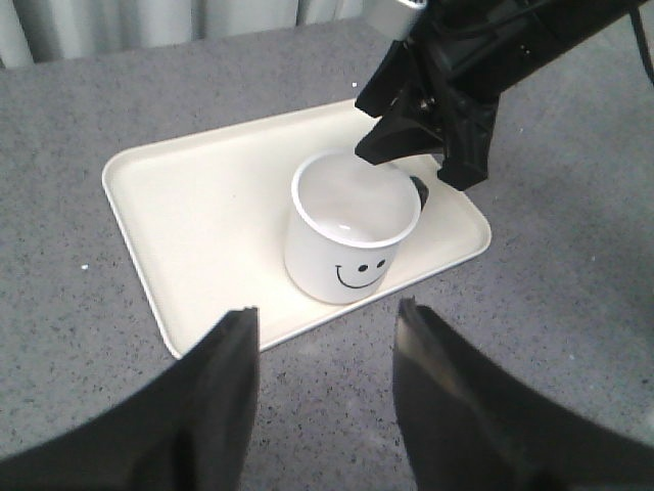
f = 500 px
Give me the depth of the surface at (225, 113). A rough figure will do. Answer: 52 centimetres.
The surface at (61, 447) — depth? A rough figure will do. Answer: 6 centimetres.
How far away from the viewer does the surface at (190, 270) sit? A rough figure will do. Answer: 39 centimetres.
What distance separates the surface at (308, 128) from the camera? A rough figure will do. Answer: 53 centimetres.
